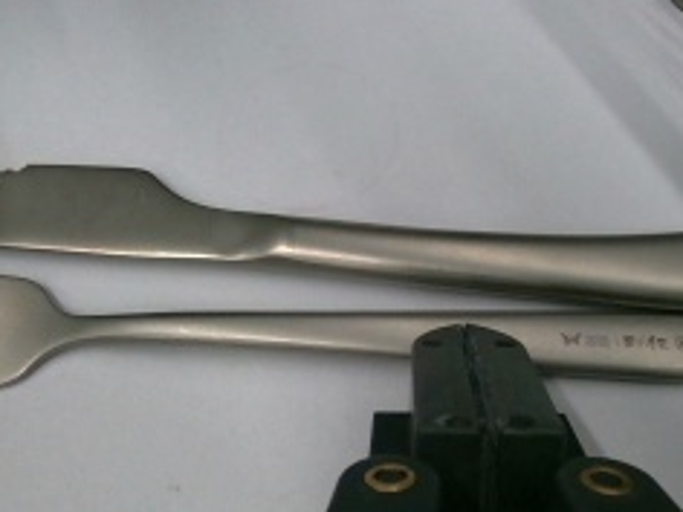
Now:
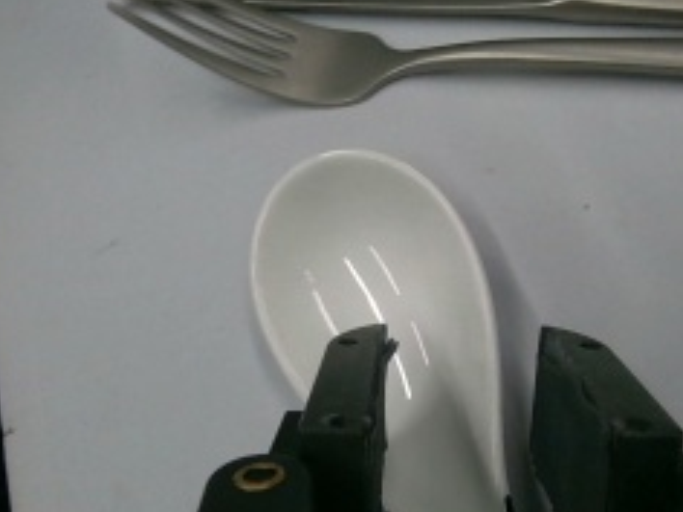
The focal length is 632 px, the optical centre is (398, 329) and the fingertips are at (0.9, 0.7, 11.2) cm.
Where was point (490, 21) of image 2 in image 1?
[180, 268]
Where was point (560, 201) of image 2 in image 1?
out of view
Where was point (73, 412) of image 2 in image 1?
out of view
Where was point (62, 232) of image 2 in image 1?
out of view
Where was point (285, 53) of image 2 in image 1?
out of view
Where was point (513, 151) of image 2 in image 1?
[206, 459]
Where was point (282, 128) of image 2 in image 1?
out of view
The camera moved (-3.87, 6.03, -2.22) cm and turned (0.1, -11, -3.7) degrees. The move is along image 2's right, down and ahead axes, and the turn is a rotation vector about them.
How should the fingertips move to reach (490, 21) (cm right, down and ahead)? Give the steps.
Match in image 1: (180, 268)
Lens distortion: small
Without the rotation = (180, 268) rotated by (-0.1, 11, 3.7) degrees = (313, 262)
Parallax in y = 262 - 21 = 241 px
Pixels from centre = 262 - 329 = -67 px
Depth = (focal length * move down - pixels from centre * move ahead) / parallax = (632 * 6.03 - (-67) * (-2.22)) / 241 = (3810.96 - 148.74) / 241 = 3662.22 / 241 = 15.2 cm
Right of the camera = (x - centre x) * depth / focal length = (490 - 398) * 15.2 / 632 = 2.2 cm
Down from the camera = (y - centre y) * depth / focal length = (21 - 329) * 15.2 / 632 = -7.4 cm
Offset = (right, down, depth) - fingertips = (2.2, -7.4, 15.2) - (0.9, 0.7, 11.2) = (1.3, -8.1, 4.0) cm
Would closing now pinch that exact spot? no
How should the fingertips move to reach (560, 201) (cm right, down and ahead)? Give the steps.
Match in image 1: out of view, so can't triangulate
Depth ≈ 13.0 cm
Right of the camera = (x - centre x) * depth / focal length = (560 - 398) * 13.0 / 632 = 3.3 cm
Down from the camera = (y - centre y) * depth / focal length = (201 - 329) * 13.0 / 632 = -2.6 cm
Offset = (right, down, depth) - fingertips = (3.3, -2.6, 13.0) - (0.9, 0.7, 11.2) = (2.4, -3.3, 1.8) cm
Would closing now pinch that exact spot? no
